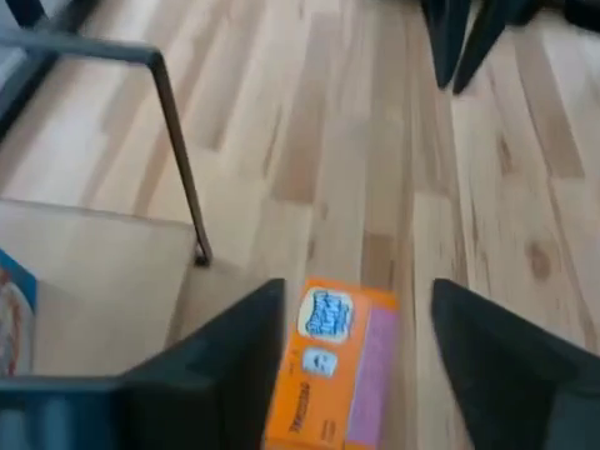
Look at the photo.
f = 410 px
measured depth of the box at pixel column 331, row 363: 16 cm.
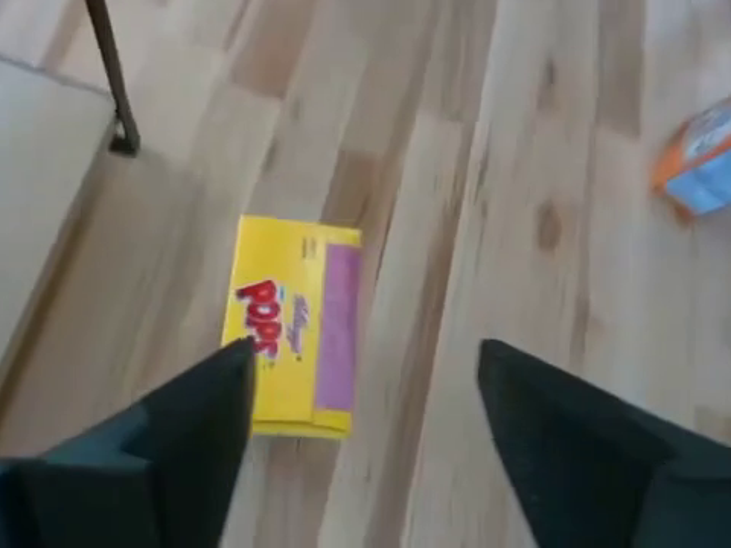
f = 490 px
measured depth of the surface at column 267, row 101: 32 cm.
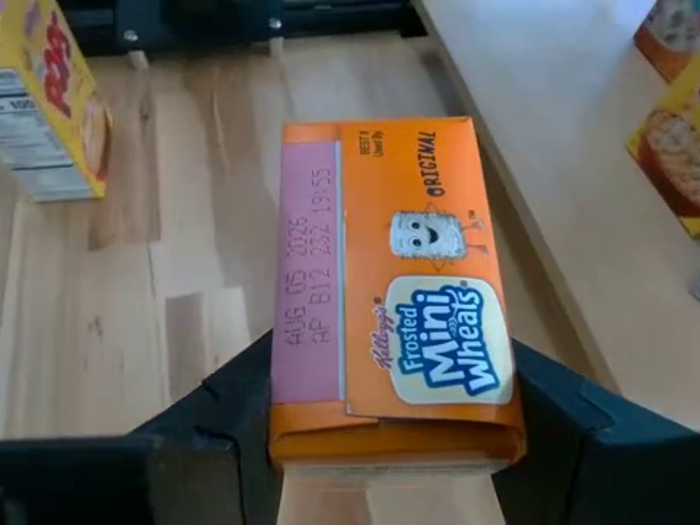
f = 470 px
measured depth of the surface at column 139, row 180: 31 cm.
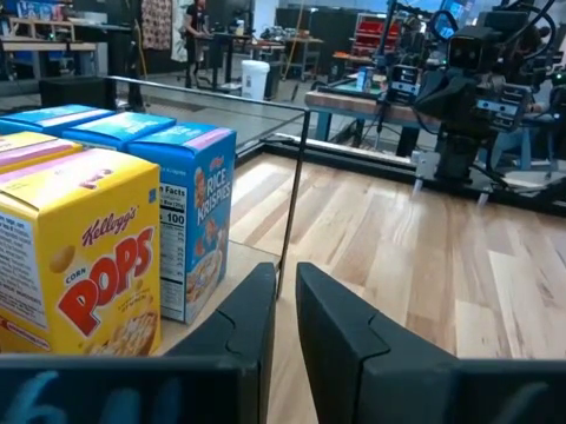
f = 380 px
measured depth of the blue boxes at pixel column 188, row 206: 22 cm.
